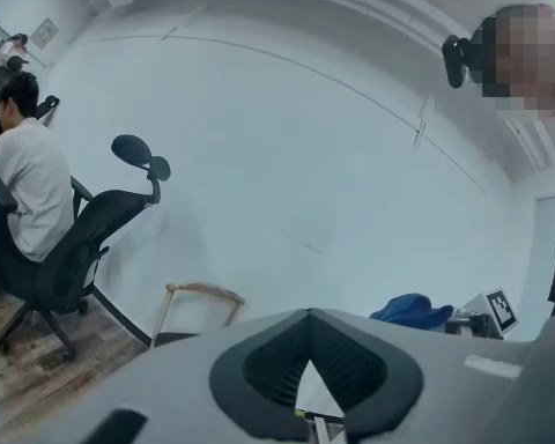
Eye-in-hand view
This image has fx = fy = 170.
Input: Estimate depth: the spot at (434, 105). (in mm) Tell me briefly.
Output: The camera sees the spot at (434, 105) at a depth of 988 mm.
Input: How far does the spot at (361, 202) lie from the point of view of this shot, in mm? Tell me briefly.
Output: Relative to the camera, the spot at (361, 202) sits at a depth of 924 mm.
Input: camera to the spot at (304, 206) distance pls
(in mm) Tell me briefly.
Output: In this image, the depth of the spot at (304, 206) is roughly 933 mm.
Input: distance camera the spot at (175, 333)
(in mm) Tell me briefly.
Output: Along the camera's viewing axis, the spot at (175, 333) is 691 mm out.
